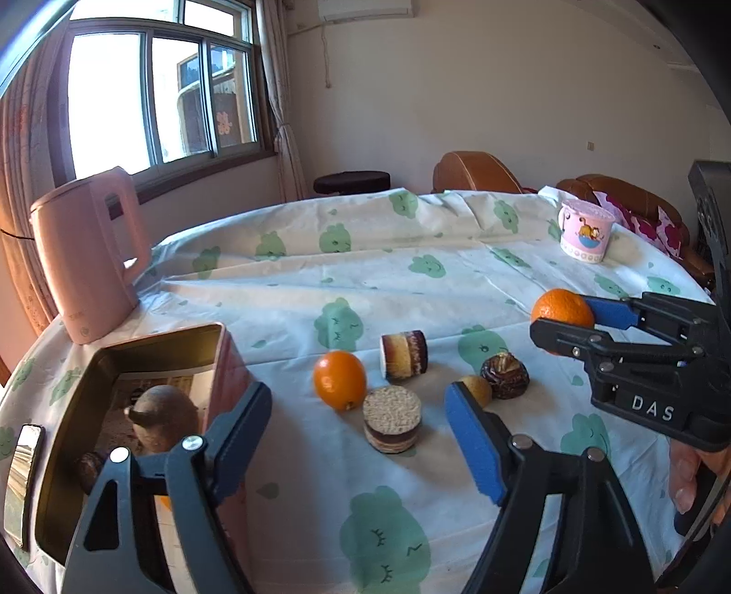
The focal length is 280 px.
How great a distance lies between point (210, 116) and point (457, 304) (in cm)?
185.6

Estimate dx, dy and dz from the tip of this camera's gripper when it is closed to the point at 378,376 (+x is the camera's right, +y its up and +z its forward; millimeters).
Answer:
(16, -12, 70)

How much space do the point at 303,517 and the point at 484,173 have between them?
1446mm

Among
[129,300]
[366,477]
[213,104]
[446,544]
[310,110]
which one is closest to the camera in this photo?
[446,544]

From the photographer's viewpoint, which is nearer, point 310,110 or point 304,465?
point 304,465

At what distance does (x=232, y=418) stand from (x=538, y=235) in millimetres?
500

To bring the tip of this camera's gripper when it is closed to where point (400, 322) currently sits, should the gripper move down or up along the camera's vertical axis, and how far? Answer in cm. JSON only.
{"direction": "up", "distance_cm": 2.6}

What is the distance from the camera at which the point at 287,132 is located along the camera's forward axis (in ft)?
6.106

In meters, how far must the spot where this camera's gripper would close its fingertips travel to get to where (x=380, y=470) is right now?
0.057

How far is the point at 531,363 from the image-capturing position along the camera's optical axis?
0.628 ft

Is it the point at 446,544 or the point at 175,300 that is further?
the point at 175,300

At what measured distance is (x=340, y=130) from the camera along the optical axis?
81.08 inches

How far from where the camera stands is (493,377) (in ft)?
0.550

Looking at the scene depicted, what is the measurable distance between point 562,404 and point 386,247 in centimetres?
29.2

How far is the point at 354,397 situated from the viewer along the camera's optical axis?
169 millimetres

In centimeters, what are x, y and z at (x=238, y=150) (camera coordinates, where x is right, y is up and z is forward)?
(-85.4, 116.7, 163.4)

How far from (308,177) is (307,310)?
2.433 metres

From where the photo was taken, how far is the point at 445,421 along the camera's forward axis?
16.3 cm

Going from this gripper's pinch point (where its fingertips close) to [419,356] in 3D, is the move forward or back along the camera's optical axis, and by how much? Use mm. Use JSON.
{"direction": "forward", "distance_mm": 51}

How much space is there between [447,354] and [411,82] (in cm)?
249.6

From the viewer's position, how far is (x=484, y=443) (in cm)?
7.4

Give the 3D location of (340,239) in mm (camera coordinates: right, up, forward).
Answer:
(-24, 101, 375)

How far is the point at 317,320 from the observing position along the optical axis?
0.259 meters

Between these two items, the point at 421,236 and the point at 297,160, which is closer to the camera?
the point at 421,236

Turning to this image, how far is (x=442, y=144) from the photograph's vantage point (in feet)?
6.582

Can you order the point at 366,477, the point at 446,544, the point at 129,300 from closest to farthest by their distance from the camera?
the point at 446,544, the point at 366,477, the point at 129,300

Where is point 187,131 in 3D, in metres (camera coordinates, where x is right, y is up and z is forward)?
(-1.005, 1.071, 1.165)
